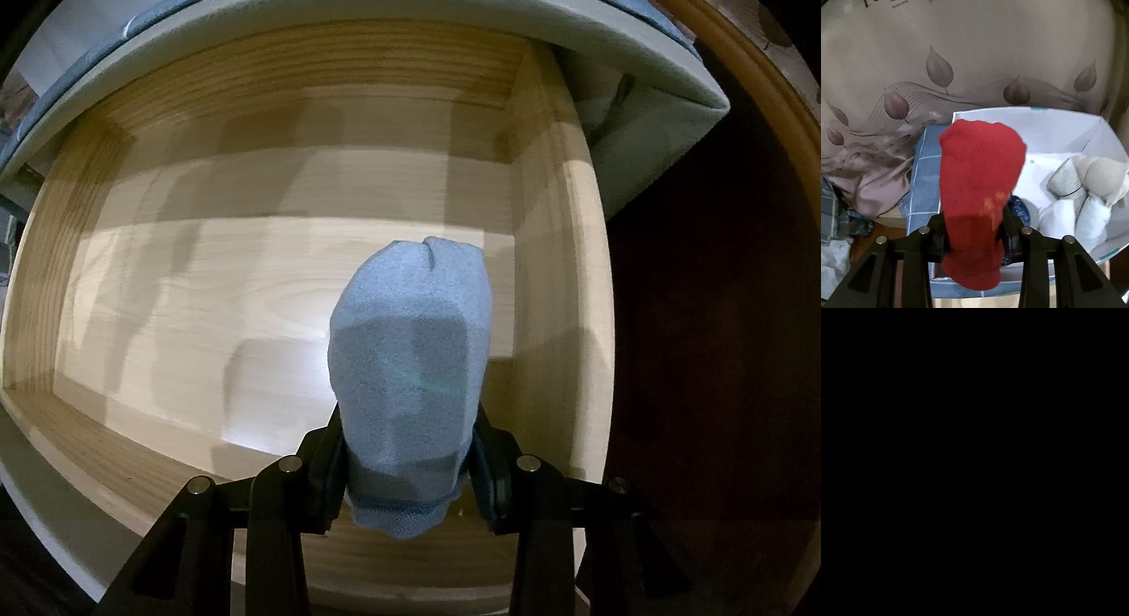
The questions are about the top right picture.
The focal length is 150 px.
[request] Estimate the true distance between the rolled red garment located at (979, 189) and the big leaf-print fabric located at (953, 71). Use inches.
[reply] 9.5 in
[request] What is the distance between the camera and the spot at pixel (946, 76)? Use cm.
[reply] 25.1 cm
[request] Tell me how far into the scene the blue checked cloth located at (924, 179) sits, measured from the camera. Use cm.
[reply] 28.2 cm
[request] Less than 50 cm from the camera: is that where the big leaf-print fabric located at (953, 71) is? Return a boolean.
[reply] True
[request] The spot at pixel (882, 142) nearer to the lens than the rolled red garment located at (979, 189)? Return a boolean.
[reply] False
